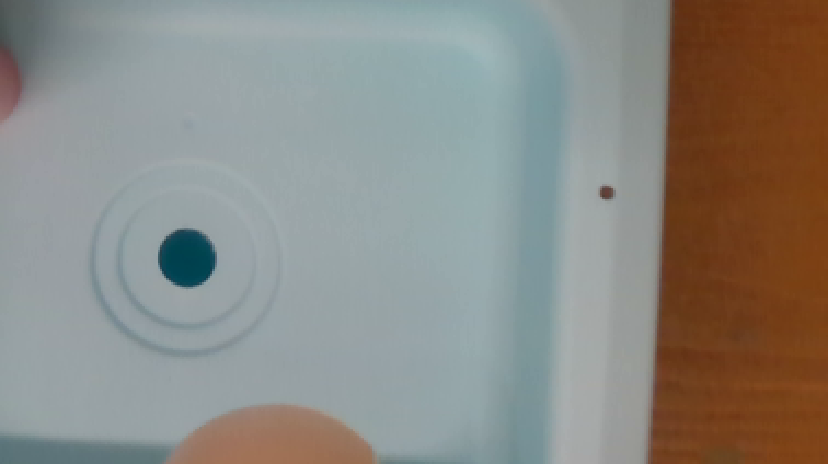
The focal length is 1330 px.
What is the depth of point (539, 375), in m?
0.362
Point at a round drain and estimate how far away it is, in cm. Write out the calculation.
Pixel: (187, 254)
Edges: (187, 163), (187, 351)
Apparent size = 351 - 163 = 188 px
True size ~ 5.8 cm
Distance = focal length * true size / apparent size = 1330 * 5.8 / 188 = 41.0 cm
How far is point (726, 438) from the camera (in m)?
0.439
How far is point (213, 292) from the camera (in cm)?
41.1
